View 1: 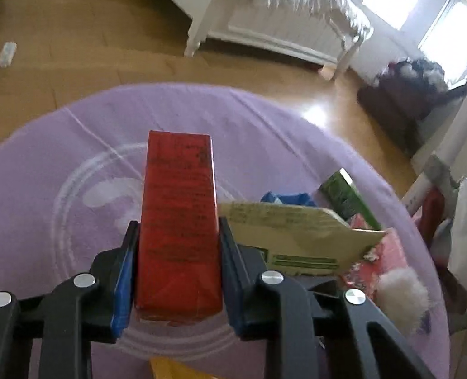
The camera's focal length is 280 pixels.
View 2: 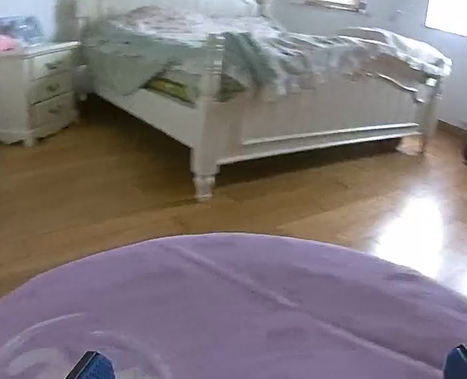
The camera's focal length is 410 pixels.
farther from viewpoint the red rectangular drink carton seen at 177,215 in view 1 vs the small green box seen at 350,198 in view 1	The small green box
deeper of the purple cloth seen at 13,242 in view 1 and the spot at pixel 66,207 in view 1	The spot at pixel 66,207 in view 1
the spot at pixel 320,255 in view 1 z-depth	18 centimetres
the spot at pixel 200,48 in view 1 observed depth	161 centimetres
